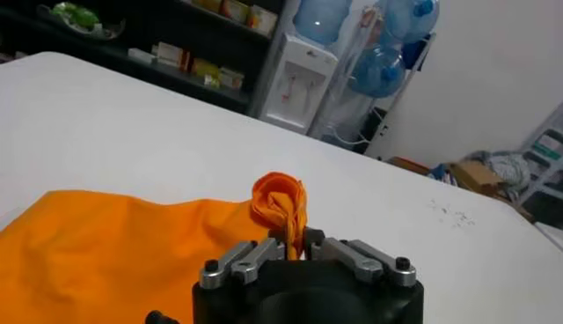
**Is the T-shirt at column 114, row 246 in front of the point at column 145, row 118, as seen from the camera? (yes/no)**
Yes.

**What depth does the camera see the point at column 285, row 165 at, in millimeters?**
Approximately 528 mm.

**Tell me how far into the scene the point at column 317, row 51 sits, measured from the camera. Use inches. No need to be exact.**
Approximately 59 in.

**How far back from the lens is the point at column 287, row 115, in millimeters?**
Approximately 1694 mm.

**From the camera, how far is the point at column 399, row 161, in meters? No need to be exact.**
Approximately 2.28 m.

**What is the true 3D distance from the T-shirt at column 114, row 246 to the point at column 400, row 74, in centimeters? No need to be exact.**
Approximately 156 cm.

